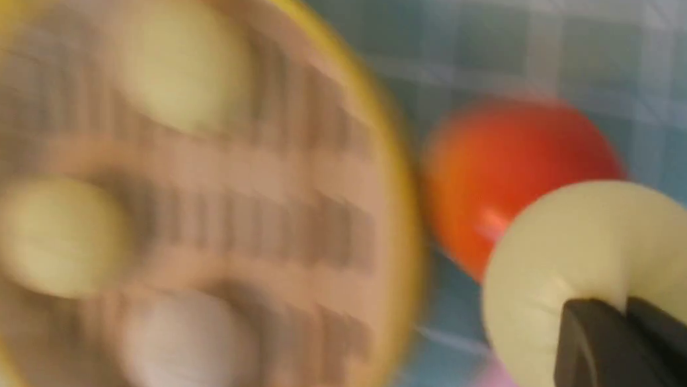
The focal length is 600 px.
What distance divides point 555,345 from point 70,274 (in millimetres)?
241

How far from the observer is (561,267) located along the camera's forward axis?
0.108 meters

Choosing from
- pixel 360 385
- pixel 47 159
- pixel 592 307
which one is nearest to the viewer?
pixel 592 307

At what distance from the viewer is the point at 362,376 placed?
24.4cm

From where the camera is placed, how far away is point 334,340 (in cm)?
27.9

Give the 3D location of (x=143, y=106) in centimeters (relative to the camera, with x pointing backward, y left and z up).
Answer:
(-28.6, 9.3, 4.1)

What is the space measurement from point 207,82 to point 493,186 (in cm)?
13.1

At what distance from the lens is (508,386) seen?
0.824 feet

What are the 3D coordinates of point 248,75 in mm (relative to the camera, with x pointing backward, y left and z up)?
(-276, 43, 54)

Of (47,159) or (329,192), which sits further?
(47,159)

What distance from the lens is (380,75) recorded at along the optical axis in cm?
30.3

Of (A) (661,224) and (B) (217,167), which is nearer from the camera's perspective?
(A) (661,224)

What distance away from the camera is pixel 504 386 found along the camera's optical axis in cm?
25.2

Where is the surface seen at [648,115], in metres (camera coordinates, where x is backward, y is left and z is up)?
(-0.267, -0.137, 0.035)

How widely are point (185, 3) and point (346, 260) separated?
5.32 inches

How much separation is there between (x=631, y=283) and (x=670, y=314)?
1.0 centimetres

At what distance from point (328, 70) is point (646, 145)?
0.485 ft

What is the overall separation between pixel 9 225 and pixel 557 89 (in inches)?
10.24

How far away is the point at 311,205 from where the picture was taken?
285 millimetres

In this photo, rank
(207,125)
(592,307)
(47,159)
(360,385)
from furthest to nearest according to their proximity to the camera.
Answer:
(47,159) > (207,125) > (360,385) > (592,307)

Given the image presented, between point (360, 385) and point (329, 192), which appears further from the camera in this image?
point (329, 192)

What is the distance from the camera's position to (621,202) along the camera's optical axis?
0.112m

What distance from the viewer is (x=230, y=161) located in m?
0.297
